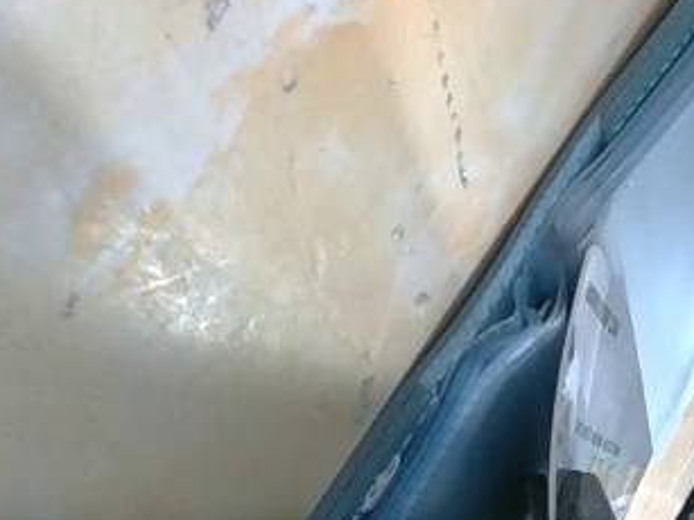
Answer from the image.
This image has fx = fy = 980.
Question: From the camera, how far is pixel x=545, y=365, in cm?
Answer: Approximately 12.5 cm.

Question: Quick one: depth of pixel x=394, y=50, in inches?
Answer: Approximately 3.6 in.

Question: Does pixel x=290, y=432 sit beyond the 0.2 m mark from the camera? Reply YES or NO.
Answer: NO.

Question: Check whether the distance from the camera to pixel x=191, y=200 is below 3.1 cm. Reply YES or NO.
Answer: NO.

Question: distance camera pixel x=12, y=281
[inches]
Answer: Approximately 2.6 in.

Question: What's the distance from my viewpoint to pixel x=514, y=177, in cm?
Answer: Approximately 11.8 cm.

